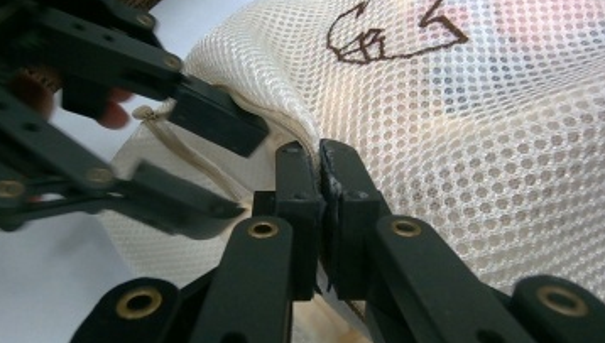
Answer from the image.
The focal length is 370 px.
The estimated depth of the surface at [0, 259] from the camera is 22.6 centimetres.
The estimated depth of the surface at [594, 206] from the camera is 12.6 centimetres.
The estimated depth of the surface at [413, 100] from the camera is 16.4 centimetres.
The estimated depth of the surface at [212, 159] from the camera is 18.4 centimetres.
